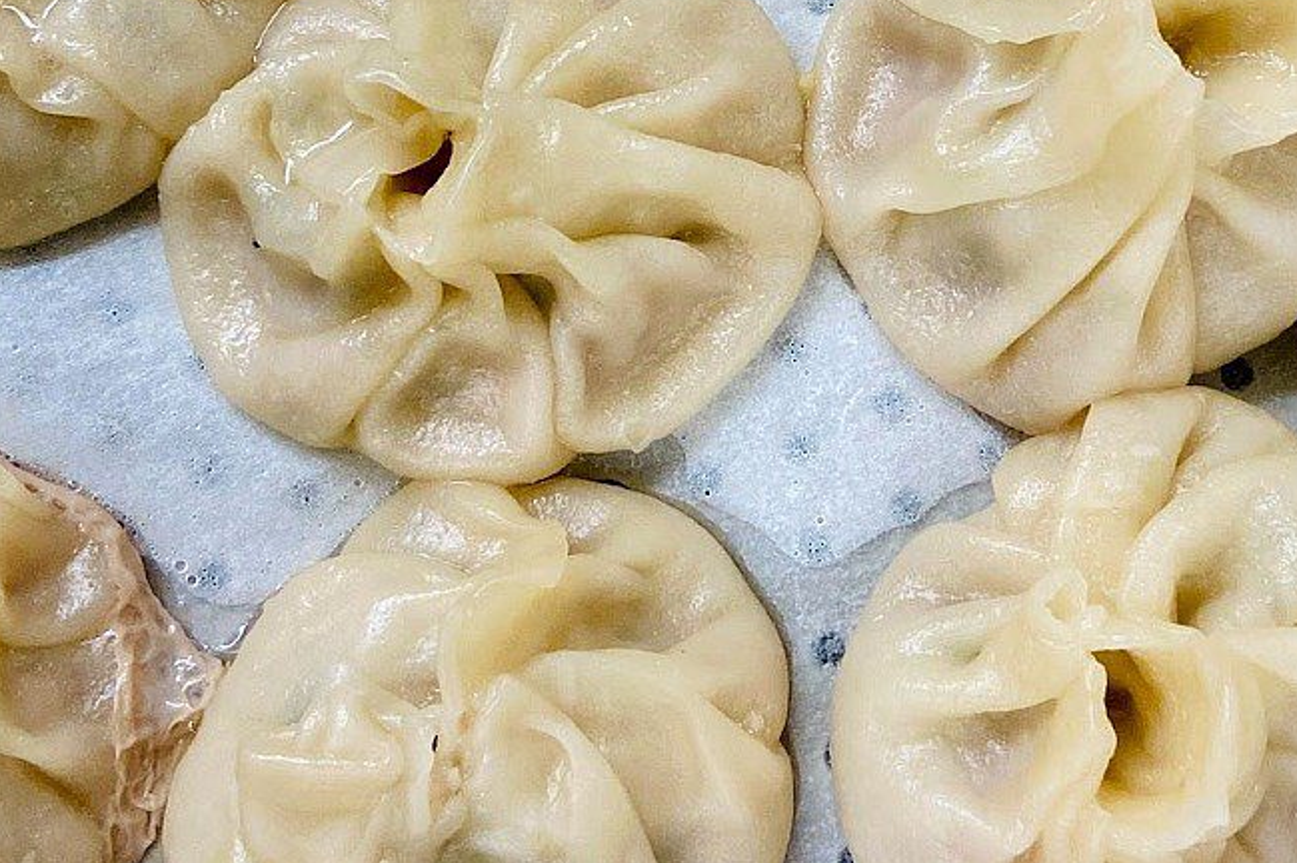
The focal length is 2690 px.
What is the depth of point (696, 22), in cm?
26.2
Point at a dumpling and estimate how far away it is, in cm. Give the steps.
Position in the image: (492, 186)
Endpoints: (192, 336), (780, 42)
Size in the image = √((780 − 192)² + (336 − 42)²) = 657 px
True size ≈ 6.3 cm
Depth = focal length × true size / size in the image = 2690 × 6.3 / 657 = 25.8 cm
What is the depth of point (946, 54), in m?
0.260
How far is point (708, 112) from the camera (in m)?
0.259
